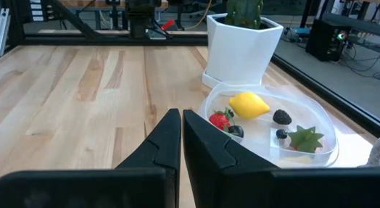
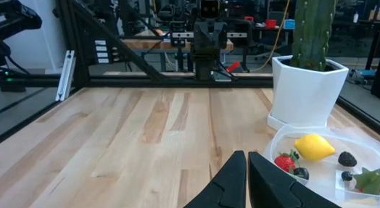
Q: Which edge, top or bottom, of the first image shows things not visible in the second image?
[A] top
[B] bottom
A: B
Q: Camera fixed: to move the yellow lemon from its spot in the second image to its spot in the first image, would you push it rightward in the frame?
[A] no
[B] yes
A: A
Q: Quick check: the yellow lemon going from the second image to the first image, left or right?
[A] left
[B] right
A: A
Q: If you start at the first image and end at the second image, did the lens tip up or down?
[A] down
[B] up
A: B
